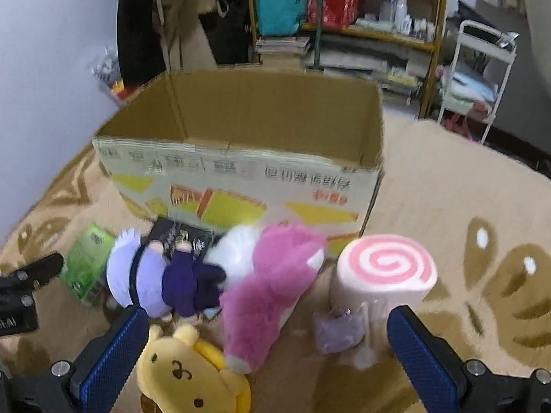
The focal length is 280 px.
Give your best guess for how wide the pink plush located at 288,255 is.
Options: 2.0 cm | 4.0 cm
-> 4.0 cm
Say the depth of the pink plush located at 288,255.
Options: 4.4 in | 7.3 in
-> 7.3 in
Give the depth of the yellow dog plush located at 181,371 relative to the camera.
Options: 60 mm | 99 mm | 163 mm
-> 163 mm
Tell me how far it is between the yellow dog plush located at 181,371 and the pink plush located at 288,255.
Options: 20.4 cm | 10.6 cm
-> 10.6 cm
